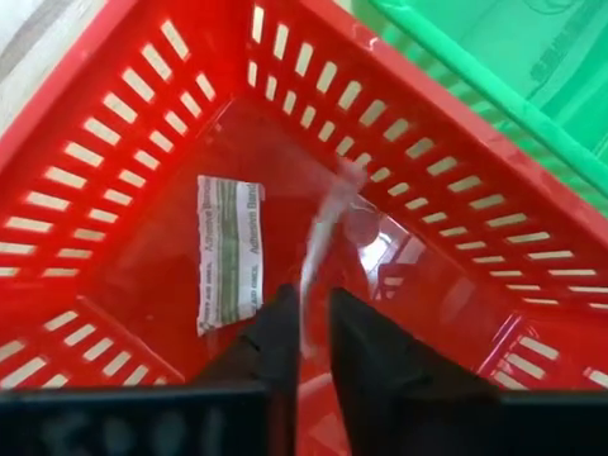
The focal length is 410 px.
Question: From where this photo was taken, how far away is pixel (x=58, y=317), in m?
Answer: 0.122 metres.

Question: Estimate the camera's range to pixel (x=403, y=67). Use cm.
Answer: Approximately 8.7 centimetres.

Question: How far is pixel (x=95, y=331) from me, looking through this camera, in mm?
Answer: Estimated at 130 millimetres.

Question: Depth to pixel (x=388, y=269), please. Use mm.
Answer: Roughly 143 millimetres.

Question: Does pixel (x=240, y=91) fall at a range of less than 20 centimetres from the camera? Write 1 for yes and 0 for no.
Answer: 1

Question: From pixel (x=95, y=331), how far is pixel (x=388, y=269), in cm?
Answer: 10.0 centimetres

